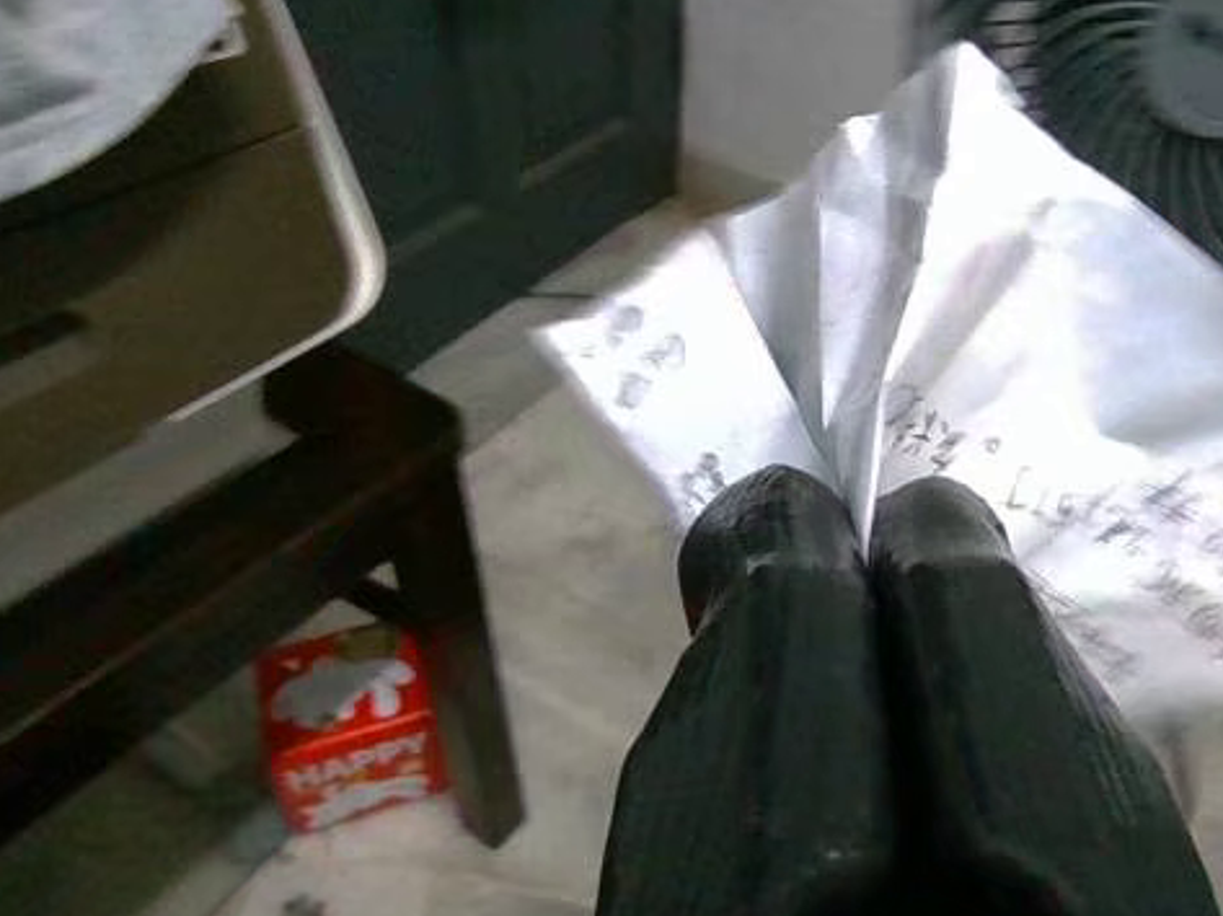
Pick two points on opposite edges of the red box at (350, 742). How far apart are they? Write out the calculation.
True size ≈ 14.7 cm
Opposite edges: (327, 637), (366, 812)
Size in pixels = √((366 - 327)² + (812 - 637)²) = 179 px
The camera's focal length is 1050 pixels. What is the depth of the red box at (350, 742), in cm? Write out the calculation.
Depth = focal length · true size / size in pixels = 1050 · 14.7 / 179 = 86.2 cm
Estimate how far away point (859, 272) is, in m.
0.117
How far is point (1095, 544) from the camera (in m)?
0.115
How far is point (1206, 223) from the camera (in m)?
0.415
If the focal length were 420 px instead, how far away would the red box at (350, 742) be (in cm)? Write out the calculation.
Depth = focal length · true size / size in pixels = 420 · 14.7 / 179 = 34.5 cm
